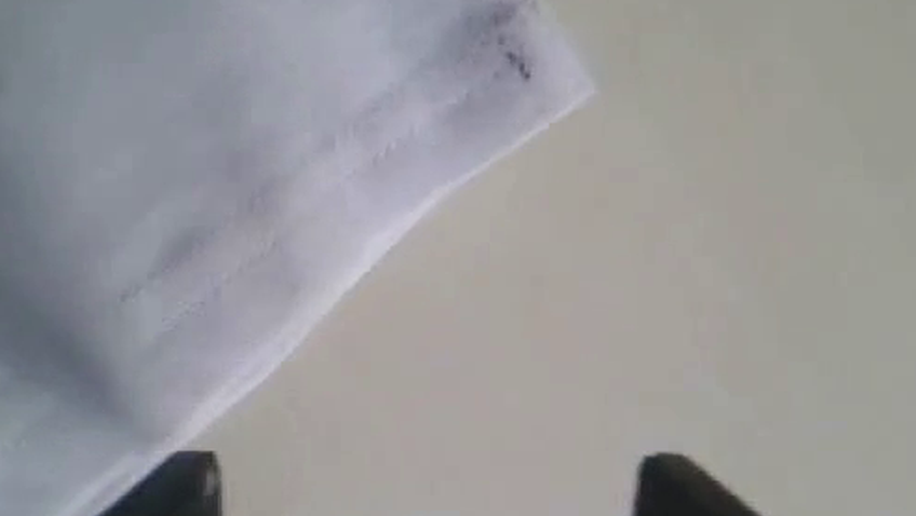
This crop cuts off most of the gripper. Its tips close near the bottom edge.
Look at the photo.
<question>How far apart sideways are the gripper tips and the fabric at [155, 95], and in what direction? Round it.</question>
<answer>4 cm left.</answer>
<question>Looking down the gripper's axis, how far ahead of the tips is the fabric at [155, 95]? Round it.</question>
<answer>Approx. 5 cm.</answer>
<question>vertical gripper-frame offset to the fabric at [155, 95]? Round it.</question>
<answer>4 cm up.</answer>
